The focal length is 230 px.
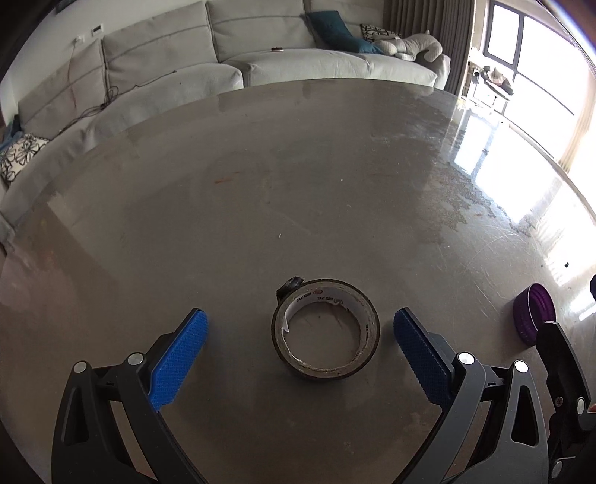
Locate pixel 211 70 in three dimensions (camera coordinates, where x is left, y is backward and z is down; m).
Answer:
(0.390, -0.740, -0.806)

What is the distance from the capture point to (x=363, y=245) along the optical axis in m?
0.142

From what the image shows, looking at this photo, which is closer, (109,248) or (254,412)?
(254,412)

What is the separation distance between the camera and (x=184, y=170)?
7.69 inches

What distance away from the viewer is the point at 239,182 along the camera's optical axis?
0.589ft

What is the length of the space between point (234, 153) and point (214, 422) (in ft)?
0.726

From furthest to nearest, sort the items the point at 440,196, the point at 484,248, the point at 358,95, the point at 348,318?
the point at 358,95 → the point at 440,196 → the point at 484,248 → the point at 348,318

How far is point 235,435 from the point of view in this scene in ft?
0.257

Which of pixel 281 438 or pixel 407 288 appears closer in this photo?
pixel 281 438

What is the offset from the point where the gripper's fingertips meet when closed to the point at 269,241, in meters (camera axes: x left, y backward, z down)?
(0.018, -0.014, -0.040)

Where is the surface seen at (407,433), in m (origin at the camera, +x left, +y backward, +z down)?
(-0.054, -0.076, 0.090)

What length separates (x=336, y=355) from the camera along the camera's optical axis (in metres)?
0.103

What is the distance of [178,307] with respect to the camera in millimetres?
117

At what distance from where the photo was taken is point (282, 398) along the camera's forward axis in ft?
0.299

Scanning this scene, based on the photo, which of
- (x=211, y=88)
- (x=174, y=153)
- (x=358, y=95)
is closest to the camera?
(x=174, y=153)

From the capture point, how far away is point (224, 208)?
0.163 meters

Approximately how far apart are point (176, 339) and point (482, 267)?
0.196 metres

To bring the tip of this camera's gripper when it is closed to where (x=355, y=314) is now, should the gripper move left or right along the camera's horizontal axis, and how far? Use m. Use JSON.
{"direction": "right", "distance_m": 0.029}

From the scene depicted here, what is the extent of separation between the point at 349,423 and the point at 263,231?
0.123 m

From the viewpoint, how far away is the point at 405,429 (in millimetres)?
77

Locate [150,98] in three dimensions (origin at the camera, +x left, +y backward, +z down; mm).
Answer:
(606, -636, -616)

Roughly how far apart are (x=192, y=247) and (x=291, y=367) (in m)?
0.101

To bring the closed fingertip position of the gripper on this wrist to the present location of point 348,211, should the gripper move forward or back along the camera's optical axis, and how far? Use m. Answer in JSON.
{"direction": "forward", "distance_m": 0.029}

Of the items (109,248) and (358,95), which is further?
(358,95)

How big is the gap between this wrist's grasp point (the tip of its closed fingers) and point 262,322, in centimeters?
2.5

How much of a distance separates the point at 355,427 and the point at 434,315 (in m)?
0.076

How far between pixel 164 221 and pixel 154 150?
0.150 m
